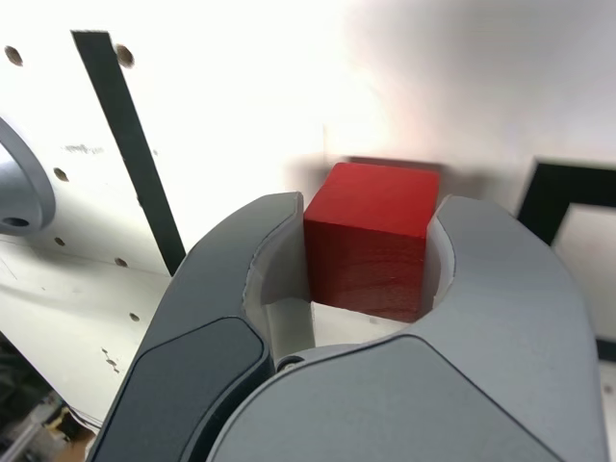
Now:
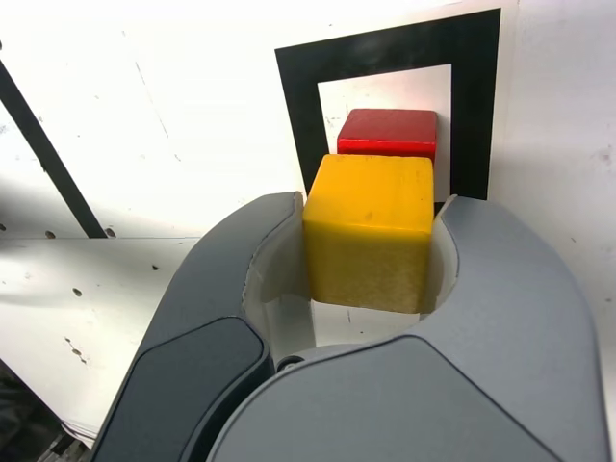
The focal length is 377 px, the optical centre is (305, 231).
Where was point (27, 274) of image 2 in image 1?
[76, 289]
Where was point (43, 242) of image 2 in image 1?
[110, 266]
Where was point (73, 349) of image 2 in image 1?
[108, 359]
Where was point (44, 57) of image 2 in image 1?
[191, 90]
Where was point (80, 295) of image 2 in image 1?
[137, 320]
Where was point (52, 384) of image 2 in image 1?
[70, 378]
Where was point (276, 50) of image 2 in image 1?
[536, 162]
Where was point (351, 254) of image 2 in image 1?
moved
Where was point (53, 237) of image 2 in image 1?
[124, 265]
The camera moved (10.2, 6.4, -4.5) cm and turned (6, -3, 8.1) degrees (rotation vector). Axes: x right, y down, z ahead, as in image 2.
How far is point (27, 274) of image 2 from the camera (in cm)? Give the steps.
Same point in image 1: (76, 289)
Lens distortion: small
Corrected for the turn = (76, 289) rotated by (-6, 3, -8.1) degrees = (110, 358)
Parallax in y = 358 - 274 = 84 px
Pixels from centre = 358 - 231 = 127 px
Depth = (focal length * move down - pixels from centre * move ahead) / parallax = (377 * 6.4 - 127 * (-4.5)) / 84 = (2412.8 - (-571.5)) / 84 = 2984.3 / 84 = 35.5 cm
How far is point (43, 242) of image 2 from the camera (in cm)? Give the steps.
Same point in image 1: (110, 266)
Lens distortion: small
Corrected for the turn = (110, 266) rotated by (-6, 3, -8.1) degrees = (140, 331)
Parallax in x = 140 - 43 = 97 px
Pixels from centre = 140 - 305 = -165 px
Depth = (focal length * move right - pixels from centre * move ahead) / parallax = (377 * 10.2 - (-165) * (-4.5)) / 97 = (3845.4 - 742.5) / 97 = 3102.9 / 97 = 32.0 cm
